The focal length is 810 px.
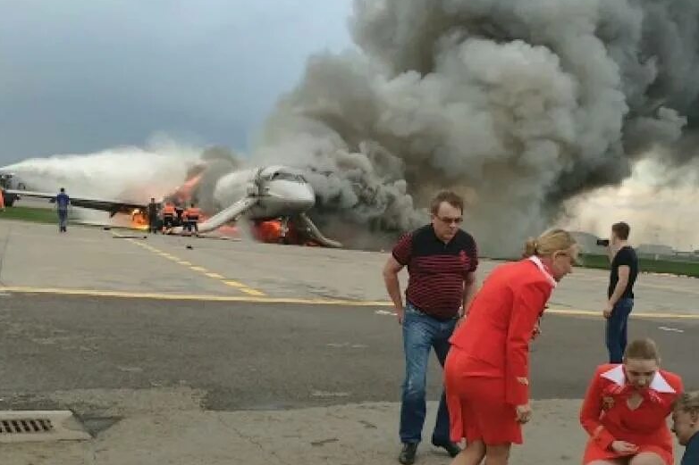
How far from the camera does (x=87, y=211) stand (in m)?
56.7

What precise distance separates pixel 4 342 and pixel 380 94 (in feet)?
128

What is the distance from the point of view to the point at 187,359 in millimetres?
7179

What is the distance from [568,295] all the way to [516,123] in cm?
2781

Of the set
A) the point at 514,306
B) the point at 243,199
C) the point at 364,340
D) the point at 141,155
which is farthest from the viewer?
the point at 141,155

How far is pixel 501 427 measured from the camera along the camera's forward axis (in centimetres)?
333

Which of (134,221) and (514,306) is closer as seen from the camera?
(514,306)

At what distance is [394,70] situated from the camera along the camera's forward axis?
4902 centimetres

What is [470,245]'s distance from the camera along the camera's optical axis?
4.83 m

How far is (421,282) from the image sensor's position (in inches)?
187

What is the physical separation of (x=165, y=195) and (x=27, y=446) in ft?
171

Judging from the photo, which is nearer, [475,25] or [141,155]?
[475,25]

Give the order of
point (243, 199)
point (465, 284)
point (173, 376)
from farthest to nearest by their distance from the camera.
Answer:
point (243, 199), point (173, 376), point (465, 284)

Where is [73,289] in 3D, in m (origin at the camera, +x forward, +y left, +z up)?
(11.12, 3.68, -0.77)

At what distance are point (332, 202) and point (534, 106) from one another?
11.8m

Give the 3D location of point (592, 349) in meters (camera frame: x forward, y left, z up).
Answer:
(9.65, -2.95, -1.42)

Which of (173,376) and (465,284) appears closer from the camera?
(465,284)

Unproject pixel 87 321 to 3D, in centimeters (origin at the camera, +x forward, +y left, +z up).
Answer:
(867, 274, -94)

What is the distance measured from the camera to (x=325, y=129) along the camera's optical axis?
45.5 meters

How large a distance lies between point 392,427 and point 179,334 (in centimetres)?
363

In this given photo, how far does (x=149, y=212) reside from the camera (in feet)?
119

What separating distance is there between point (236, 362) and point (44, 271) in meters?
7.21

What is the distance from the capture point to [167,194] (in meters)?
55.9
